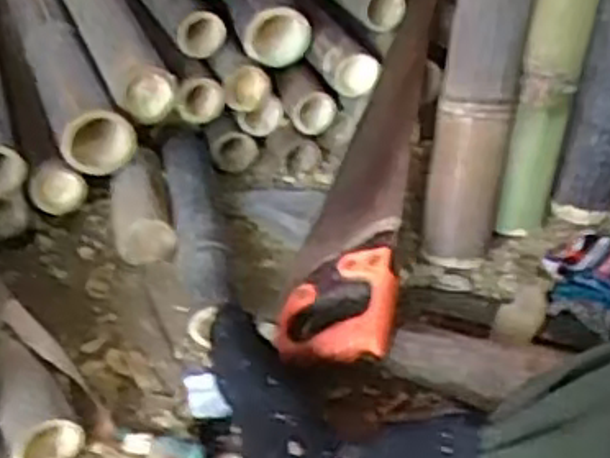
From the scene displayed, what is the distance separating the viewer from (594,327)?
80.9 cm

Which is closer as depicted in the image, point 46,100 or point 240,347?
point 240,347

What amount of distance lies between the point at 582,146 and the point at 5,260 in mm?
616

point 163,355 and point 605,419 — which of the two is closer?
point 605,419

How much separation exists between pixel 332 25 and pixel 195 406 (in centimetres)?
45.9

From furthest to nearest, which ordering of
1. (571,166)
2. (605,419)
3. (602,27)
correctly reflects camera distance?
(571,166) → (602,27) → (605,419)

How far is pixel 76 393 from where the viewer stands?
0.810 meters

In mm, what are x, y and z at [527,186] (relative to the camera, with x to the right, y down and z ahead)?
(221, -42, 919)

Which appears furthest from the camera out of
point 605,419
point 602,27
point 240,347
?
point 602,27

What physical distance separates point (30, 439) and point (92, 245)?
289 millimetres

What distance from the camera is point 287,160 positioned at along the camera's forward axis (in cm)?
109.8

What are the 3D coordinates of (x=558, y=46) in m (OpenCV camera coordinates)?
(0.240, -0.173, 0.872)

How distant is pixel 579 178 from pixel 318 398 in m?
0.347

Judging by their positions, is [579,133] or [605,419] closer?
[605,419]

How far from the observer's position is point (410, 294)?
0.912 metres

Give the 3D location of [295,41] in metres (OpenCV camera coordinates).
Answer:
(-0.010, -0.211, 1.057)

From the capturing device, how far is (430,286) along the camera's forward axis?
0.921m

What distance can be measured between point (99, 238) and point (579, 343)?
1.716 feet

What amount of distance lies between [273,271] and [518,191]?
0.261 meters

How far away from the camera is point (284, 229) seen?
1017 millimetres

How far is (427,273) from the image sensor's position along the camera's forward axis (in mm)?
931

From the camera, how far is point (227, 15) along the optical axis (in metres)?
1.072

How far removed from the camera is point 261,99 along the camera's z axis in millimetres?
1038
